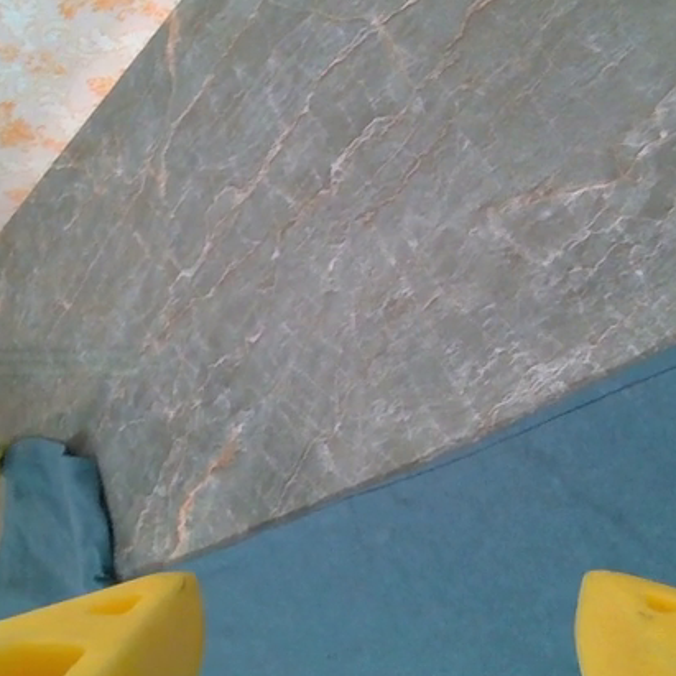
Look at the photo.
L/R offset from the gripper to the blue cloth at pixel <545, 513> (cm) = right 5.6
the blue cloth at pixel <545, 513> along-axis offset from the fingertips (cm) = 11.2
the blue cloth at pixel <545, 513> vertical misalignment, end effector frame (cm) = down 7.6
